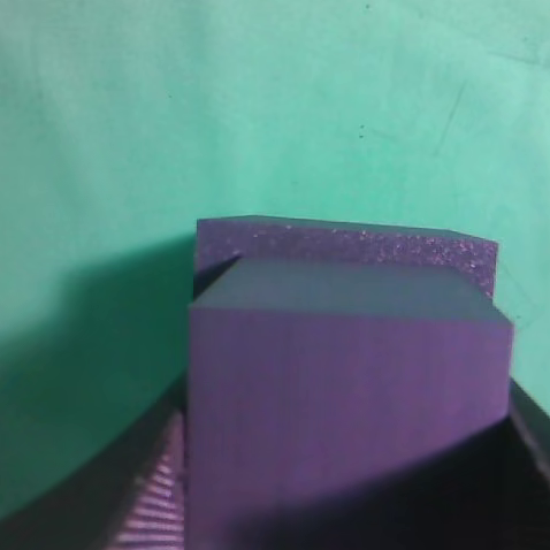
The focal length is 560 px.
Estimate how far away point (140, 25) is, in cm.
22.8
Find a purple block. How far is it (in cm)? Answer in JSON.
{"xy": [336, 372], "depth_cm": 9.2}
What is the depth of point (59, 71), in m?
0.23
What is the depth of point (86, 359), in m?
0.24
